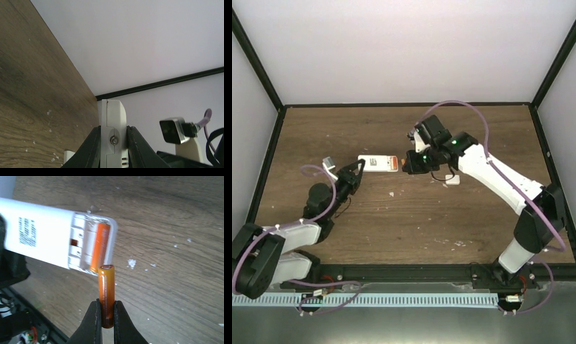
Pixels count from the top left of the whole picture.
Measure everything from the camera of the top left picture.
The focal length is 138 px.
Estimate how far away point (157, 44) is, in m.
0.653
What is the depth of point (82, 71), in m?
0.732
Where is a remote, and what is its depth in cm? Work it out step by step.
Position in the image: (113, 130)
Endpoints: (101, 134), (126, 133)
Apparent size = sqrt((126 - 101)**2 + (134 - 133)**2) = 25 px
Real size ~ 1.6 cm
Depth = focal length * real size / apparent size = 138 * 1.6 / 25 = 8.8 cm
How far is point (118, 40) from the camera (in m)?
0.599
